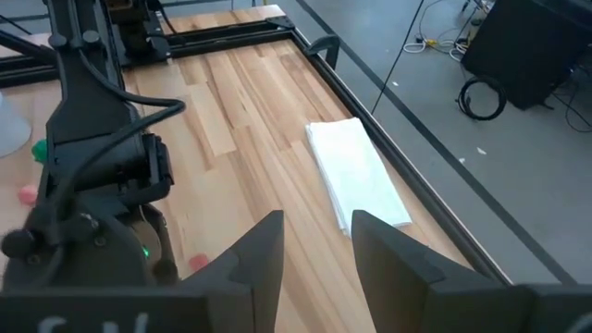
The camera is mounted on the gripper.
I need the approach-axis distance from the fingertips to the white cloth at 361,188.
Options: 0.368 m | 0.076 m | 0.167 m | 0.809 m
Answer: 0.368 m
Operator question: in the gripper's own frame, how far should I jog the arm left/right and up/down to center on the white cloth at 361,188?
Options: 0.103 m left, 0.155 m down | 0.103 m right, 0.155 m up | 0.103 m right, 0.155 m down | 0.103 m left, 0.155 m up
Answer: 0.103 m right, 0.155 m down
